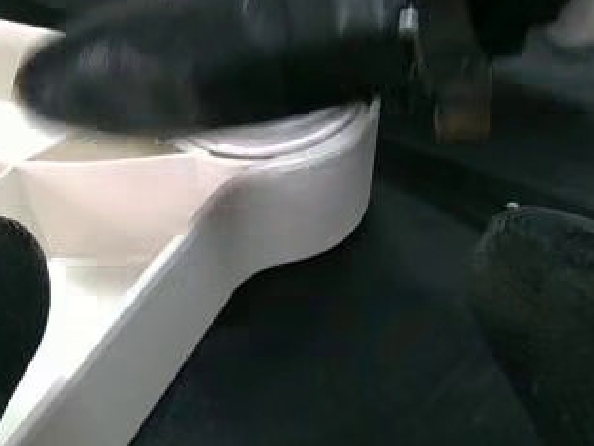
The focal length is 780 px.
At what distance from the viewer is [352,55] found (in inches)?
5.09

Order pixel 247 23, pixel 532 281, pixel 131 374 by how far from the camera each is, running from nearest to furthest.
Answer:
pixel 532 281 → pixel 247 23 → pixel 131 374

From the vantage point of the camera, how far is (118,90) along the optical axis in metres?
0.13

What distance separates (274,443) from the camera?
17.1cm

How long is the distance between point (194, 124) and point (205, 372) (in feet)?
0.23

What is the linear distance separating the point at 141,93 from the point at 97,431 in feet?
0.23

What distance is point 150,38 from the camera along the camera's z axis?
0.417 ft

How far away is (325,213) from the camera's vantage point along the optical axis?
19.2 cm

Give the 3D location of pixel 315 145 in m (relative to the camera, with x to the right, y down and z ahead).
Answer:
(0.004, -0.018, 0.177)

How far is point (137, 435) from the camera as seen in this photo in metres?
0.17

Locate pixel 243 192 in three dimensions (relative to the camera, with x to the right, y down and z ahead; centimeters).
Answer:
(-1.3, -0.7, 17.8)

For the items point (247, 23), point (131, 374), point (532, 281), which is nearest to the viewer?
point (532, 281)

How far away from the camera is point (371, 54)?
13.0 centimetres

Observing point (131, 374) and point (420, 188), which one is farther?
point (420, 188)

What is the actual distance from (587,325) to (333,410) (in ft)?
0.34

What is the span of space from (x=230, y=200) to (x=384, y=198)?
5.9cm

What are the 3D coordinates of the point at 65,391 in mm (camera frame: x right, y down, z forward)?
(-43, 31, 138)

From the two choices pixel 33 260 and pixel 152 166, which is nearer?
pixel 33 260

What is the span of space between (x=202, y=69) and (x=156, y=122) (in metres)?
0.01

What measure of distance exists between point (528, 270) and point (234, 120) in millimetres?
64

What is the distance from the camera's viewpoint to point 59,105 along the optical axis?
13.6cm

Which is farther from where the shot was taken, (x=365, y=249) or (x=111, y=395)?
(x=365, y=249)

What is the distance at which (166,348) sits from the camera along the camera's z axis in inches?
6.76
